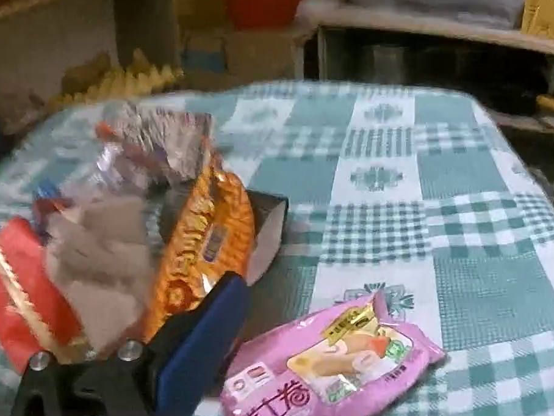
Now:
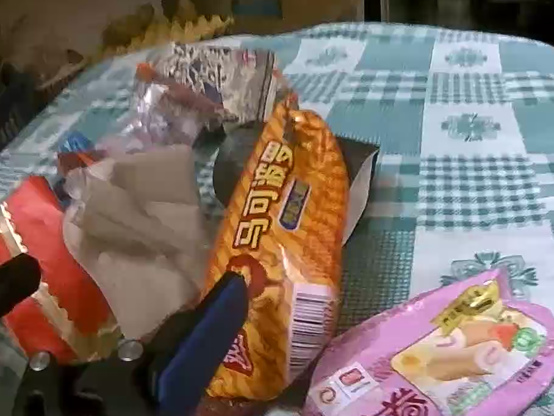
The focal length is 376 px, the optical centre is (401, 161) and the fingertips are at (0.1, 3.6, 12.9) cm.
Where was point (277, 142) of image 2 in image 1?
[203, 197]
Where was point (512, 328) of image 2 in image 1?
[385, 340]
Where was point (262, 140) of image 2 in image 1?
[192, 195]
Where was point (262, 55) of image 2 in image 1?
[200, 118]
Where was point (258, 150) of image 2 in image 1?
[189, 203]
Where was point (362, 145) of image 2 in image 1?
[273, 198]
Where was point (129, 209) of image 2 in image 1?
[95, 246]
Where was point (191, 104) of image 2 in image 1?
[142, 162]
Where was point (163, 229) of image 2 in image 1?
[120, 263]
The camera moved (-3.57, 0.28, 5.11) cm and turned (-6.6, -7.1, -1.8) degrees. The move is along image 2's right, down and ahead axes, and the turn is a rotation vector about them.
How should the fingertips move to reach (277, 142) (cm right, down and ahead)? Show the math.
Match in image 1: (203, 197)
Lens distortion: too large to triangulate
Estimated depth ≈ 16.4 cm
Right of the camera ≈ -5.6 cm
Down from the camera ≈ -0.9 cm
From the fingertips = (right, down, depth) - fingertips = (-5.6, -0.9, 16.4) - (0.1, 3.6, 12.9) = (-5.7, -4.5, 3.5) cm
Between the fingers? no
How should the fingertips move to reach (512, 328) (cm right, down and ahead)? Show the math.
Match in image 1: (385, 340)
Lens distortion: too large to triangulate
Estimated depth ≈ 14.7 cm
Right of the camera ≈ 4.8 cm
Down from the camera ≈ 7.2 cm
From the fingertips = (right, down, depth) - fingertips = (4.8, 7.2, 14.7) - (0.1, 3.6, 12.9) = (4.7, 3.6, 1.8) cm
Between the fingers? no
